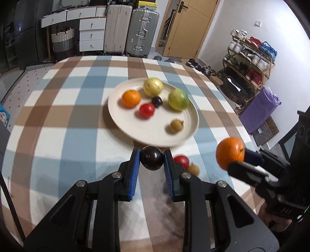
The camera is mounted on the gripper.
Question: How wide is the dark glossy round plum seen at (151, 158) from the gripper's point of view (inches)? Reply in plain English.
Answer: From the image, the width of the dark glossy round plum seen at (151, 158) is estimated at 1.0 in.

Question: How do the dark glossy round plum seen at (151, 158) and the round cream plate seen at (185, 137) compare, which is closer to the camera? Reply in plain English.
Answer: Between the dark glossy round plum seen at (151, 158) and the round cream plate seen at (185, 137), the one more in the foreground is the dark glossy round plum.

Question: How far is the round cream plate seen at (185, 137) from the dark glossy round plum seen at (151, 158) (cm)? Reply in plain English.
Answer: Measured in 3D, the distance from the round cream plate seen at (185, 137) to the dark glossy round plum seen at (151, 158) is 13.3 cm.

